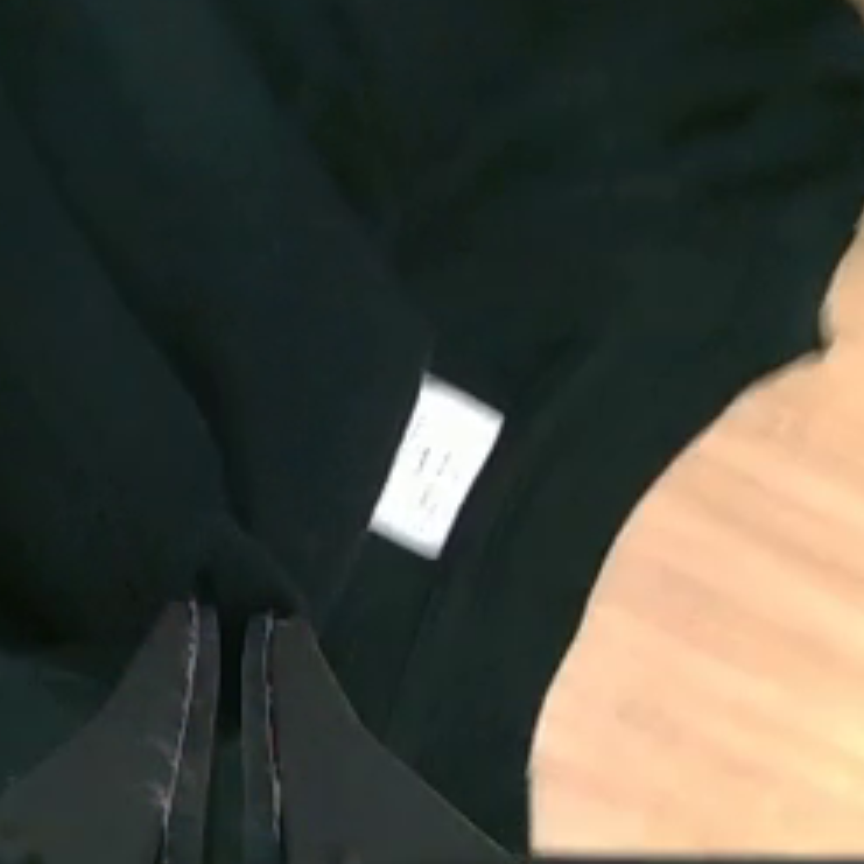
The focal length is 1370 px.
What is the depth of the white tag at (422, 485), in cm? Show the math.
Physical size ≈ 3.4 cm
Opposite edges: (396, 540), (468, 392)
Size in the image = √((468 - 396)² + (540 - 392)²) = 165 px
Distance from the camera = focal length · physical size / size in the image = 1370 · 3.4 / 165 = 28.2 cm
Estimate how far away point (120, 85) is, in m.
0.26
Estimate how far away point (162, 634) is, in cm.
13.2
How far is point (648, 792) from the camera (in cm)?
29.0
